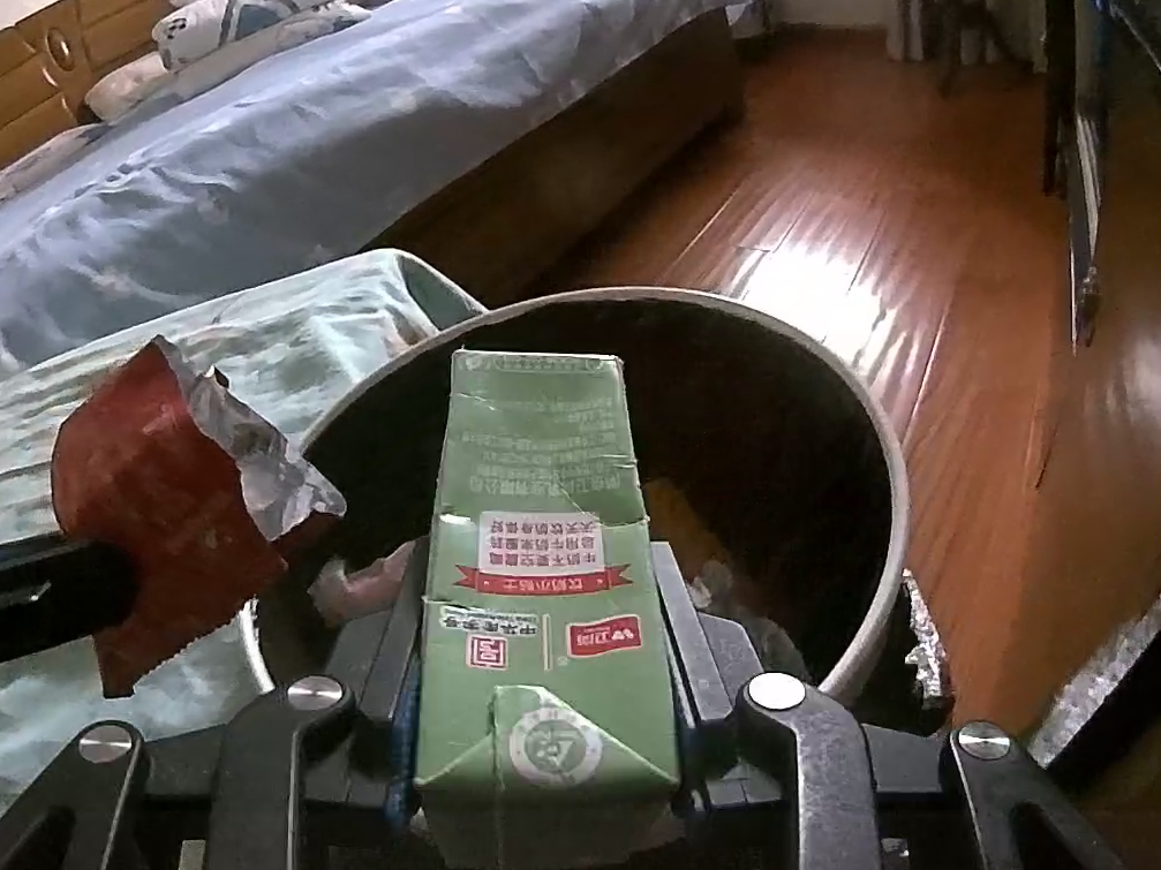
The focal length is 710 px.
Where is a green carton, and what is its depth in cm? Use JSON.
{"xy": [550, 763], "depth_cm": 7.2}
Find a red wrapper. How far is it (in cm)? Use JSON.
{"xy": [165, 467], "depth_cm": 11.8}
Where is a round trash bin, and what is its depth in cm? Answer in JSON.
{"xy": [781, 451], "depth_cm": 24.2}
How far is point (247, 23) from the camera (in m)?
1.603
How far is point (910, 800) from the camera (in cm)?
5.9
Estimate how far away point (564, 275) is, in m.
1.316
